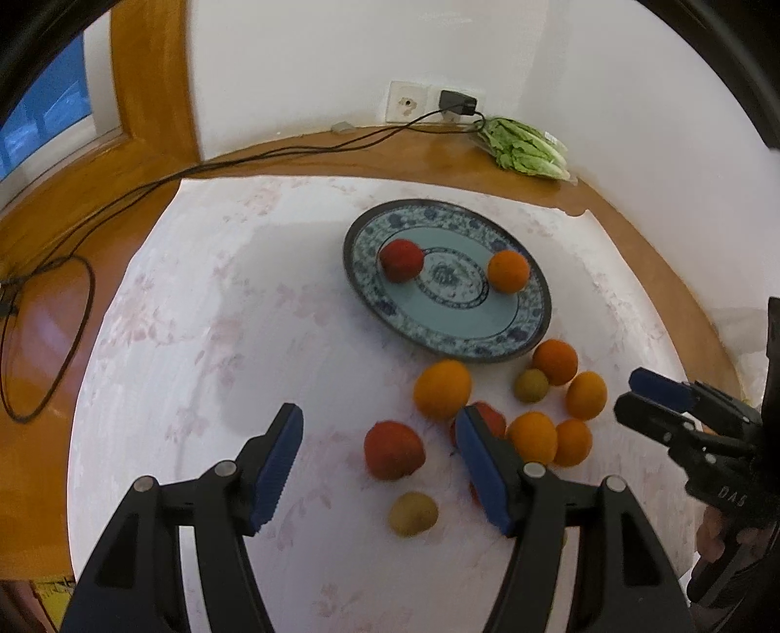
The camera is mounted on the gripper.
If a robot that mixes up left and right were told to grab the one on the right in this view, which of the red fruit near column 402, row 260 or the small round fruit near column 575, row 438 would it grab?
The red fruit.
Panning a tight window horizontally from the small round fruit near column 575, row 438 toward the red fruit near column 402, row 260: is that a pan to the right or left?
Left.
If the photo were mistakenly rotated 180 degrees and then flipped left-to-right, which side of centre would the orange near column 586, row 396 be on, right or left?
Right.
